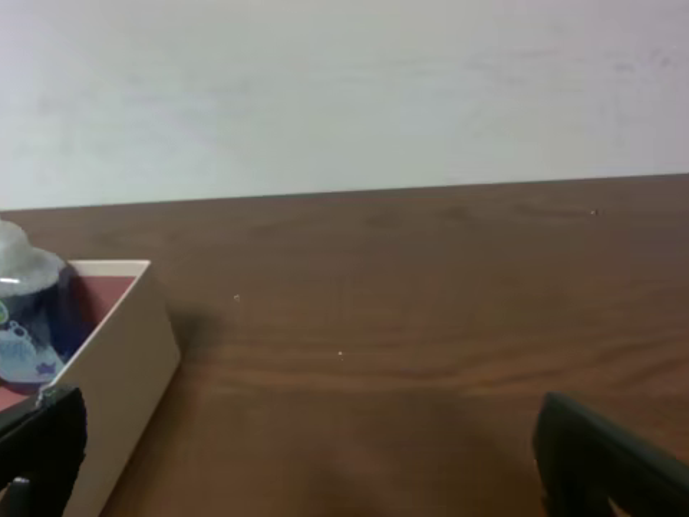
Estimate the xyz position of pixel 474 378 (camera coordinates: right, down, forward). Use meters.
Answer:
(0.088, 0.082, 0.326)

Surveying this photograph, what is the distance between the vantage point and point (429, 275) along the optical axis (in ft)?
1.430

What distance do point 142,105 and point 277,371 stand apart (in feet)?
1.327

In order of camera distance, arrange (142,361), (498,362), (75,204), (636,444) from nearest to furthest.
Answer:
(636,444), (142,361), (498,362), (75,204)

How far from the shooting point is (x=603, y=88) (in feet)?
1.749

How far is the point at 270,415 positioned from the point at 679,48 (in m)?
0.554

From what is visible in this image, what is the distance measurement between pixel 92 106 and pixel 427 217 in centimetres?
43.7

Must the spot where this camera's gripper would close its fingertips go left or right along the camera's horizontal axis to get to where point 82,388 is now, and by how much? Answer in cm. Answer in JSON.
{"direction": "left", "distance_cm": 12.8}

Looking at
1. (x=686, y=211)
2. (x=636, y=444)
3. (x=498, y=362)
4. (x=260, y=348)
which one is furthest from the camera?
(x=686, y=211)

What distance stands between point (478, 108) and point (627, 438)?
523 millimetres

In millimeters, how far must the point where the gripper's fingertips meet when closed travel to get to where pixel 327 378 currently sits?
242

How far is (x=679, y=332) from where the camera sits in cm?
35.5

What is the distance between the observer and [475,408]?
30.4cm

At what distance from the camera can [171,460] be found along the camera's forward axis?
0.913ft

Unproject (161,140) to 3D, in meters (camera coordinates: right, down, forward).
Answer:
(-0.237, -0.153, 0.582)

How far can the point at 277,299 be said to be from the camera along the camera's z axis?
0.417m

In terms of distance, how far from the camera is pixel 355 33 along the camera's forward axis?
1.673 feet

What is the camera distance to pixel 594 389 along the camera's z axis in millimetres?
314

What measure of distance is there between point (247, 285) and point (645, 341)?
1.051 ft

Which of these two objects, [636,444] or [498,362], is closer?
[636,444]

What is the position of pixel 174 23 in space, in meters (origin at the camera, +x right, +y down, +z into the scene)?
(-0.193, -0.266, 0.508)

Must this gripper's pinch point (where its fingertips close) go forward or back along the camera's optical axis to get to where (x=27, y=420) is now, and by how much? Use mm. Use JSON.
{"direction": "back", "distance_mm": 21}

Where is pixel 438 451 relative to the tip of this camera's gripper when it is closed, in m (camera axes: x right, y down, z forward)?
(0.063, 0.079, 0.184)

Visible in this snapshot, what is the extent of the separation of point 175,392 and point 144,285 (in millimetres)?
85

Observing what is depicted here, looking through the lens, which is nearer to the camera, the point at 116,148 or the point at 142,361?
the point at 142,361

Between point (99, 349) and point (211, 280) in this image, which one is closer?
point (99, 349)

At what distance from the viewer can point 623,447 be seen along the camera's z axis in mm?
74
